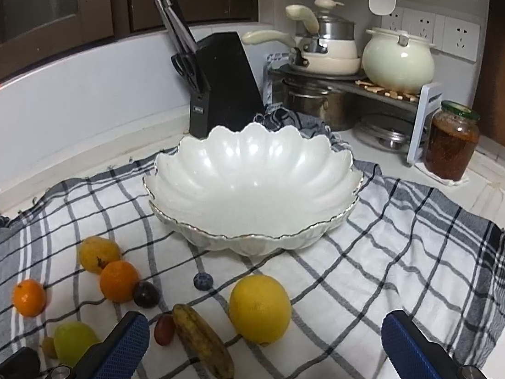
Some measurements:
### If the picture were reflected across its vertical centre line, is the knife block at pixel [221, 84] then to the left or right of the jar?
Right

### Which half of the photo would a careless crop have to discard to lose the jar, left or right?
Right

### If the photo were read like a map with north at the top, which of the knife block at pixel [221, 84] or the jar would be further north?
The knife block

